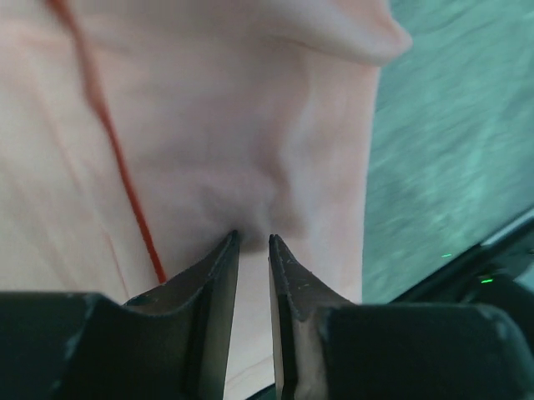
Prompt: Tell me how far into the scene the cloth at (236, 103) sits, measured from the camera.
A) 8.7 cm
B) 12.4 cm
C) 17.6 cm
Response: B) 12.4 cm

Prompt: how far left or right do the fingers have to go to be in line with the cloth
Response: Left: 0.6 cm.

